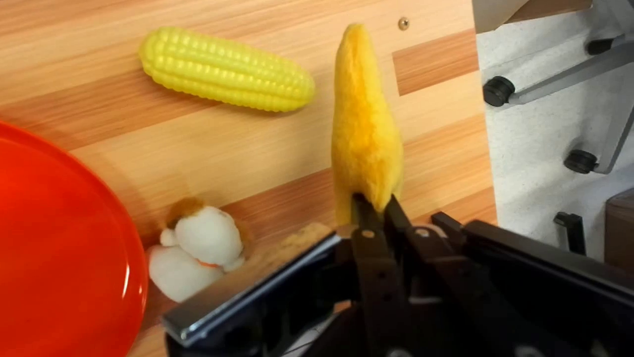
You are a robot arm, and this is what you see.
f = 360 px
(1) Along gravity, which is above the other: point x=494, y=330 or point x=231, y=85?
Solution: point x=494, y=330
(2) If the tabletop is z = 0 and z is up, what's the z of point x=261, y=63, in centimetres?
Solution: about 2.5 centimetres
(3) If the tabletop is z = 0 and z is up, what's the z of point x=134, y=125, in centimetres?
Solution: about 0.0 centimetres
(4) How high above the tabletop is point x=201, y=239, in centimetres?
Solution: about 3.3 centimetres
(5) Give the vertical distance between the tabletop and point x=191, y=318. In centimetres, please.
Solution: about 14.1 centimetres
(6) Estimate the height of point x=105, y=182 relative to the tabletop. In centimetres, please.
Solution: about 0.0 centimetres
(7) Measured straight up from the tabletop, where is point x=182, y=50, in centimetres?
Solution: about 2.8 centimetres
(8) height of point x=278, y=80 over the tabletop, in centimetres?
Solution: about 2.6 centimetres
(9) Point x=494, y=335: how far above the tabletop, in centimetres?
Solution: about 17.2 centimetres
